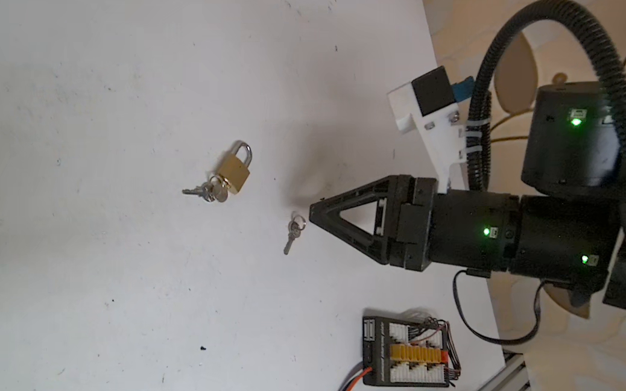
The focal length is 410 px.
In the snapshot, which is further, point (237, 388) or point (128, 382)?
point (237, 388)

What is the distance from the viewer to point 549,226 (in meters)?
0.305

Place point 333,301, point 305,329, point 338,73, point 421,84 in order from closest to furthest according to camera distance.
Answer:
point 421,84 → point 305,329 → point 333,301 → point 338,73

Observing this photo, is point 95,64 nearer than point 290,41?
Yes

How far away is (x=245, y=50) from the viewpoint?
41.0 cm

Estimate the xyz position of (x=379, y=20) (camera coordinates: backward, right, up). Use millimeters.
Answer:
(-604, 82, 217)

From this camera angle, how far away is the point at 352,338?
42.2 cm

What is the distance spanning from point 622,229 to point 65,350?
1.183ft

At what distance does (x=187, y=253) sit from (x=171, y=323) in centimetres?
5.3

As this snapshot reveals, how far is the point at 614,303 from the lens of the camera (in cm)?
28.0

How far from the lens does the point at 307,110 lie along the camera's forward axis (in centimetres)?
45.6

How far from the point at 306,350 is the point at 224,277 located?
109 mm

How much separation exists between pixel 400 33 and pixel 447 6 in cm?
17.0

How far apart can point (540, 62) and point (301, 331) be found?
0.535 meters

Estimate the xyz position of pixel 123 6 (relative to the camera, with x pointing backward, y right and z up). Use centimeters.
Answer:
(-32.5, -15.5, 14.3)

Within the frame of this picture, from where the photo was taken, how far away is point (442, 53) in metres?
0.766

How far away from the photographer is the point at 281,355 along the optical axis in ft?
1.155

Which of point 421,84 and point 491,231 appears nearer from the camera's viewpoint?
point 491,231

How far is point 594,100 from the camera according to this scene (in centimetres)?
27.6

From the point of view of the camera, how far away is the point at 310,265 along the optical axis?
0.405 m

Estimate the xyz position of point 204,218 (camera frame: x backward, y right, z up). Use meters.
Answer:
(-0.329, -0.093, -0.019)

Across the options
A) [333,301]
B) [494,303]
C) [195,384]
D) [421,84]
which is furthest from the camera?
[494,303]
